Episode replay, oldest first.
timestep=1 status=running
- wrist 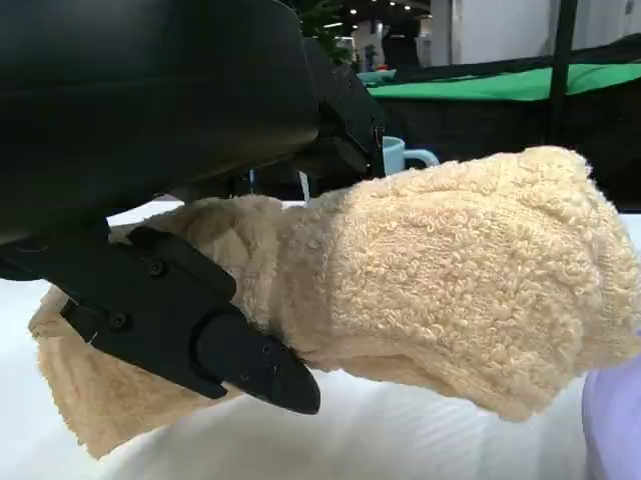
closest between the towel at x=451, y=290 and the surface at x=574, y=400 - the towel at x=451, y=290
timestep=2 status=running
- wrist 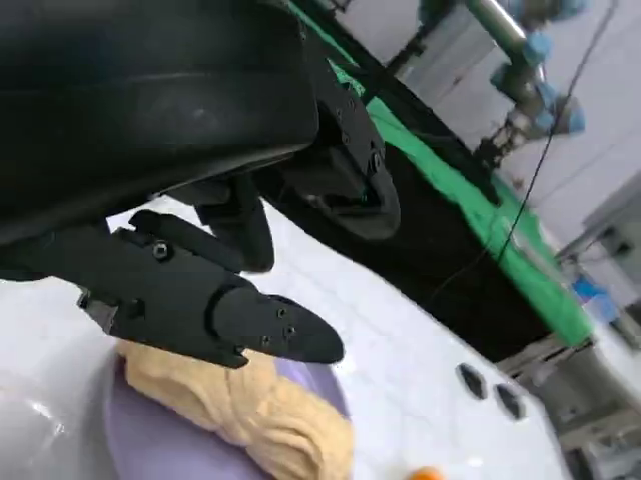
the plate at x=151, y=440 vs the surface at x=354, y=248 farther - the surface at x=354, y=248
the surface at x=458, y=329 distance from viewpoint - 85 cm
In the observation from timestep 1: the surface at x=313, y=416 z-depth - 19 cm
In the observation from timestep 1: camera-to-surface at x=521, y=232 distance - 9 cm
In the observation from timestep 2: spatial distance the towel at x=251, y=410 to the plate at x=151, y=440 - 7 cm
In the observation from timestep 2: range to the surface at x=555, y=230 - 156 cm
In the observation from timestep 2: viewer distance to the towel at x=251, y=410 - 24 cm
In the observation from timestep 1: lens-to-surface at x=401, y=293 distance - 9 cm
